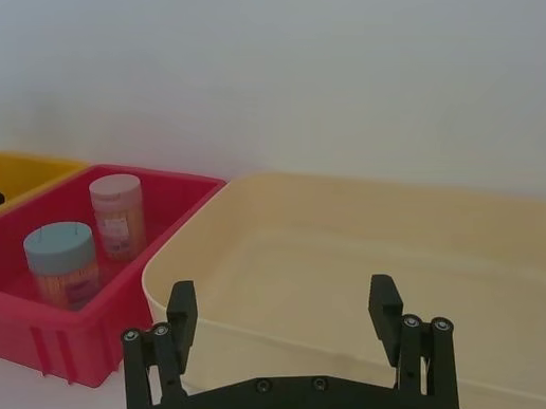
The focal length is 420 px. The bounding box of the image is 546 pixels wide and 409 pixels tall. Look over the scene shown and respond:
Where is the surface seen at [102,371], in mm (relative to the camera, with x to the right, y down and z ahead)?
(-122, 120, 295)

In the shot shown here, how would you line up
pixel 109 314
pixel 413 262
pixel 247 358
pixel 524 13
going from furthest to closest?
pixel 413 262 → pixel 524 13 → pixel 109 314 → pixel 247 358

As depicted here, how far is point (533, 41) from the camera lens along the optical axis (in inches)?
13.86

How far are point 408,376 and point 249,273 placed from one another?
0.29 m

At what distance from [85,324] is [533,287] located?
383 mm

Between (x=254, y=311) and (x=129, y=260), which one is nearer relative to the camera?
(x=254, y=311)

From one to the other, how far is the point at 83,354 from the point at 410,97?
0.35m

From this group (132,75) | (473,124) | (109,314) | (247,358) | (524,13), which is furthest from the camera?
(132,75)

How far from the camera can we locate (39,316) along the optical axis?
26.2 centimetres

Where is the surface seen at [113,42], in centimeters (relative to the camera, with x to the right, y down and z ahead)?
(-17.8, -18.1, 45.8)

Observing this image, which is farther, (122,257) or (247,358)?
(122,257)

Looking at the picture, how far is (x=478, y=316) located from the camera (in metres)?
0.36

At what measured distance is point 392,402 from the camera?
0.357ft

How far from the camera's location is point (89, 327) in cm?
26.1

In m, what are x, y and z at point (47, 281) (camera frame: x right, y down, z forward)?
(-0.171, 0.058, 0.310)

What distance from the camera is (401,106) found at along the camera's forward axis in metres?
0.41

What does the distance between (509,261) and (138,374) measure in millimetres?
391

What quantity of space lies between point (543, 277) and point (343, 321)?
0.656 feet

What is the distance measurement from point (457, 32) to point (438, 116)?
0.251 ft

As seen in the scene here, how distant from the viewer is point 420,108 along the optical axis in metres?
0.40

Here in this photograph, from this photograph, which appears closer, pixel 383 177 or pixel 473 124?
pixel 473 124

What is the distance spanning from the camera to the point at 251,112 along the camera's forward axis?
45.2 centimetres

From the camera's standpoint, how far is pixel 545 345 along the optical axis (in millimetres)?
332
